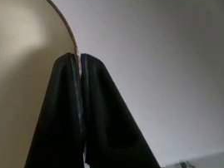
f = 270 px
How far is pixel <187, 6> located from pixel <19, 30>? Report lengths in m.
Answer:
0.11m.
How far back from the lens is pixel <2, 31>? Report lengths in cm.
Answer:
14cm.
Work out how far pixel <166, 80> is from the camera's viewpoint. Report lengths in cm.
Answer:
17cm.
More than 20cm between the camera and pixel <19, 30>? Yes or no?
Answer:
No.
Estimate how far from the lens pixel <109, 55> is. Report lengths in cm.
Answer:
17cm.
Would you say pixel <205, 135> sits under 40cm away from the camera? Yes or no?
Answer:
Yes.
